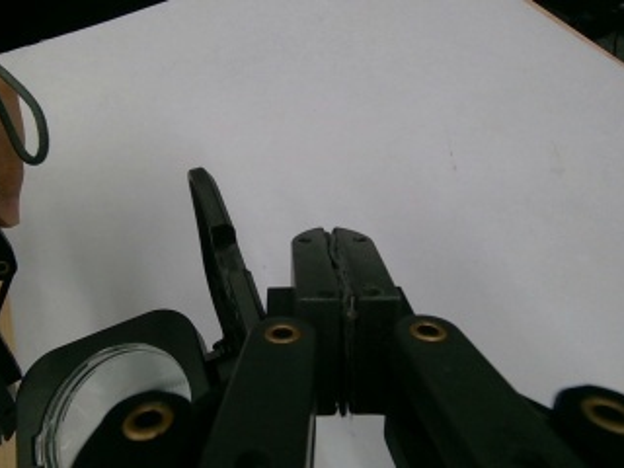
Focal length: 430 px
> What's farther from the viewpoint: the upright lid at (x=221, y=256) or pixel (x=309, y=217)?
Pixel (x=309, y=217), by depth.
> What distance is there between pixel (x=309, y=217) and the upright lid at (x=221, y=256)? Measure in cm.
It's about 18.7 cm.
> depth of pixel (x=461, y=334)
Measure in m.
It's 0.070 m away.
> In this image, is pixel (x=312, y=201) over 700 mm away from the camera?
No
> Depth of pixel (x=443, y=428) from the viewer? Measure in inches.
That's 2.1 in.
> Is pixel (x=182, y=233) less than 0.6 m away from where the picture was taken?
Yes
